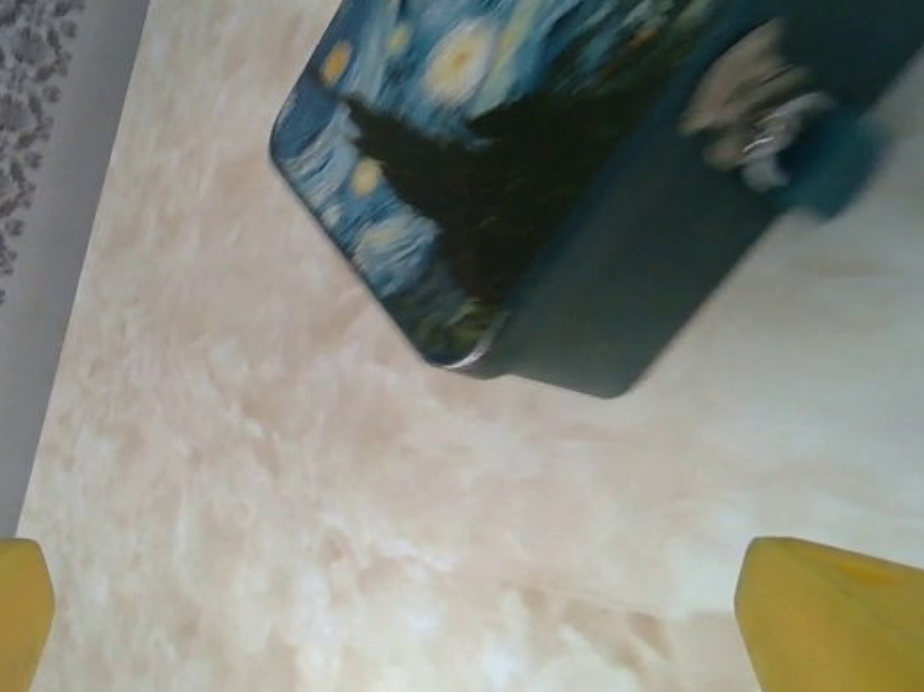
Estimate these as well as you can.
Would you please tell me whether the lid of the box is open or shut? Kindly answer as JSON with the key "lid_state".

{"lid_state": "shut"}

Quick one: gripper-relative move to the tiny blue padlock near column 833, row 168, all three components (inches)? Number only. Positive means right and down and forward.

[3.9, -1.3, 3.3]

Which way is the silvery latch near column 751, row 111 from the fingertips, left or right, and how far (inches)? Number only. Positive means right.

3.0

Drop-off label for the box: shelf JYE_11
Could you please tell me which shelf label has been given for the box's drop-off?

The box should go to shelf JYE_11.

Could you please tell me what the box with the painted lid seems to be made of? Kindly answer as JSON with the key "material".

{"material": "metal"}

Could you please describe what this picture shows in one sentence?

A dark teal box with a swirling night-sky painting on its lid and a metal fastening on its side rests on a cream, marble-look surface, with two yellow gripper fingertips at the lower edges of the view.

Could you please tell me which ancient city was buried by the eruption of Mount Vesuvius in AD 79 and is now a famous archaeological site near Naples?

That city was Pompeii.

